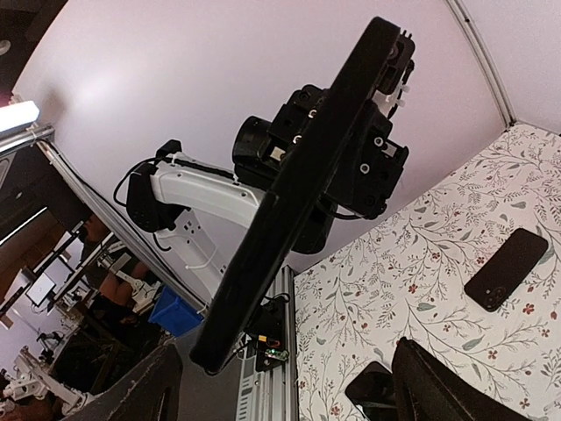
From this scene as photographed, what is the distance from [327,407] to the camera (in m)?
0.388

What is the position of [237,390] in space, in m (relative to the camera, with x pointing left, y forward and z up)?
(0.090, 0.534, -0.372)

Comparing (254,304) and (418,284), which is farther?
(418,284)

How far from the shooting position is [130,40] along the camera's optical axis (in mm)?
552

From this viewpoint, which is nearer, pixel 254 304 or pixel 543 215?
pixel 254 304

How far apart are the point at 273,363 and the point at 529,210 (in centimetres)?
54.7

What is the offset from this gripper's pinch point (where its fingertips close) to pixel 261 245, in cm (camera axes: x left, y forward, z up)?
(0.8, 0.3, 4.1)

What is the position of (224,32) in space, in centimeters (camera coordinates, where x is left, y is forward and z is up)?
(12.2, 55.6, 37.8)

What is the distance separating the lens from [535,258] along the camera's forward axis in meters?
0.325

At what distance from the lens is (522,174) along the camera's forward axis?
45.2 centimetres

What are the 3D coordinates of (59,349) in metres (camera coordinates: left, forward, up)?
(2.426, 2.381, -1.525)

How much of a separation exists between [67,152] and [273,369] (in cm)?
74.3

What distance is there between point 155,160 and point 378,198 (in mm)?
318

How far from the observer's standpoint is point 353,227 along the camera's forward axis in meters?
0.716

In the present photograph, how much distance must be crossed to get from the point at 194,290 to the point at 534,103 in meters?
1.016

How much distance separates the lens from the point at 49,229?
143.05 inches

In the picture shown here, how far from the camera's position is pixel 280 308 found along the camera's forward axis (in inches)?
25.98

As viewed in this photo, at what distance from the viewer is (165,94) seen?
24.06 inches

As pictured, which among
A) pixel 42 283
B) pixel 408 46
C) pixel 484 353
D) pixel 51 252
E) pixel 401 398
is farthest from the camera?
pixel 51 252

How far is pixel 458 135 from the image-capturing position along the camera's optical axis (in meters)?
0.649

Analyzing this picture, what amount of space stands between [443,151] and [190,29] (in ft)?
2.172

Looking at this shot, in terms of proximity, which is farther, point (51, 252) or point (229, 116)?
point (51, 252)

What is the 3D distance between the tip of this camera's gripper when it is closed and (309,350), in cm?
47.3

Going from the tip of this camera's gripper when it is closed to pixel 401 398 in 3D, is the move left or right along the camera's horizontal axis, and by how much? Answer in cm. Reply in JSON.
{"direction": "right", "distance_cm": 3.9}

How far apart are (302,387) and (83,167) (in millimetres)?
740

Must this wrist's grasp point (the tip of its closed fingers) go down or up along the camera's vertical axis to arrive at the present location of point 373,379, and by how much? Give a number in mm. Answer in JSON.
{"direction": "down", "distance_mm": 192}

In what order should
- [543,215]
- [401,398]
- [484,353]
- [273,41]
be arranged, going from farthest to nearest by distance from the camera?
[273,41] → [543,215] → [484,353] → [401,398]
